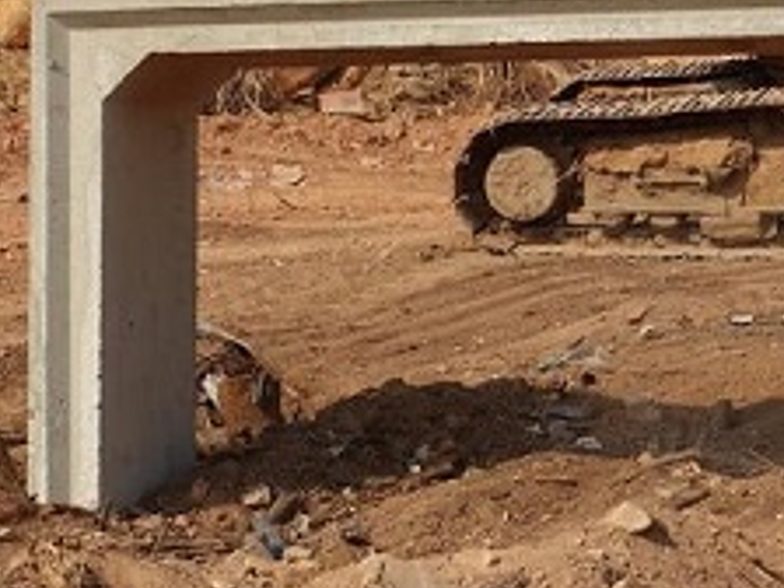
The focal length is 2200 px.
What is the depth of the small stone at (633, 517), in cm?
528.1
